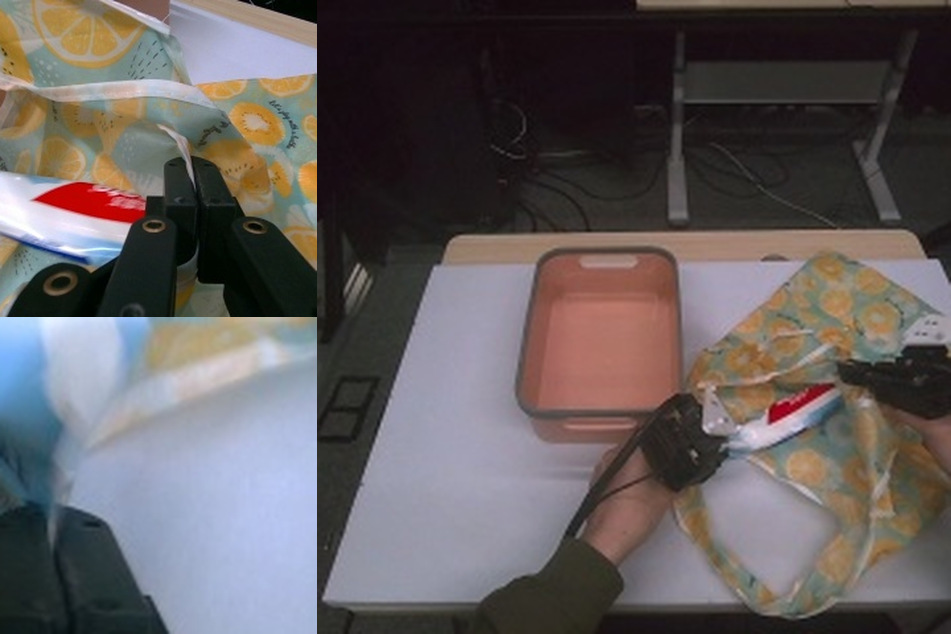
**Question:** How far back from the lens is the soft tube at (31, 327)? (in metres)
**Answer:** 0.09 m

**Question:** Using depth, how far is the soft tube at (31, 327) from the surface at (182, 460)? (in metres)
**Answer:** 0.06 m

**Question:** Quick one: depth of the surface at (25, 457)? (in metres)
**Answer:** 0.10 m

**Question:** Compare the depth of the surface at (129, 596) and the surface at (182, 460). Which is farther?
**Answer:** The surface at (182, 460)

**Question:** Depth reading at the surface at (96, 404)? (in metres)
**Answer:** 0.10 m

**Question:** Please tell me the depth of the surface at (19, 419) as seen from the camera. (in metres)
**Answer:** 0.09 m

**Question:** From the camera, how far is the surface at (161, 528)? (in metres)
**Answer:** 0.13 m

